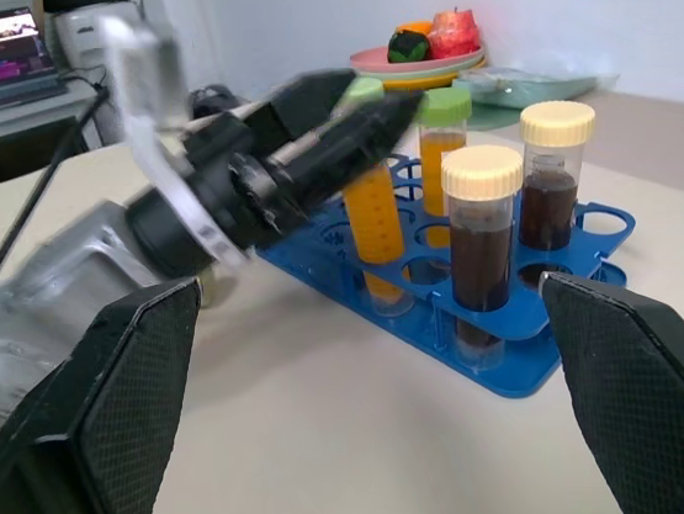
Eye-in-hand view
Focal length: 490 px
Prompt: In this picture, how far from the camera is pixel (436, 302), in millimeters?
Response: ~238 mm

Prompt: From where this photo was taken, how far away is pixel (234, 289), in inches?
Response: ~13.9 in

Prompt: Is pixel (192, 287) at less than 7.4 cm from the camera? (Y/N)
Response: N

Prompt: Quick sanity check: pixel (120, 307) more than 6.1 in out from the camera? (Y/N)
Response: N

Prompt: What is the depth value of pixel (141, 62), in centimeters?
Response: ~17.2 cm

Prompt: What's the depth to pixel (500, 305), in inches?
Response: ~8.9 in

